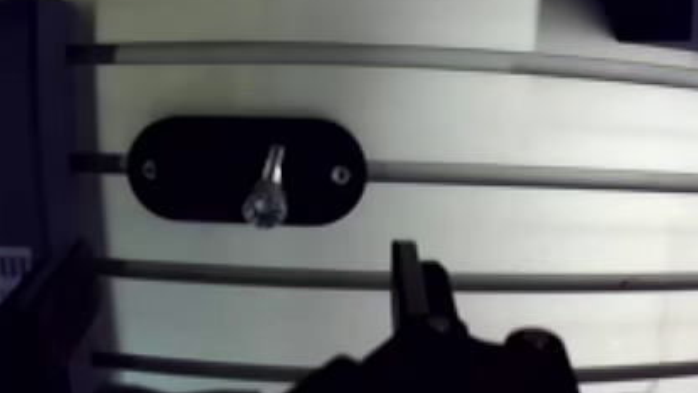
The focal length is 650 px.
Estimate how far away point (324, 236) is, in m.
0.29
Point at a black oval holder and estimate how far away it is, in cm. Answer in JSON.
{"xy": [199, 156], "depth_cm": 26.7}
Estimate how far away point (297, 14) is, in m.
0.27
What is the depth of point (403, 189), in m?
0.28
